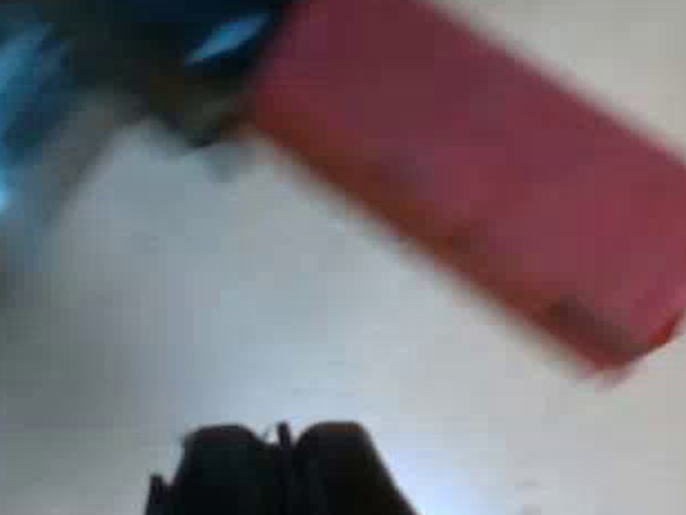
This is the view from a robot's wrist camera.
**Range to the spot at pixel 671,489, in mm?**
332 mm

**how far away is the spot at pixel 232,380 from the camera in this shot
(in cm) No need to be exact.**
32 cm

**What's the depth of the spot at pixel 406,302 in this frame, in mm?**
332 mm

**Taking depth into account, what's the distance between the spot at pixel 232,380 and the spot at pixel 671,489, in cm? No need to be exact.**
11 cm

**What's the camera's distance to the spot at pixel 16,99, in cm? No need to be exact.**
27 cm

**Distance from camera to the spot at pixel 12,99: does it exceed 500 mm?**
no

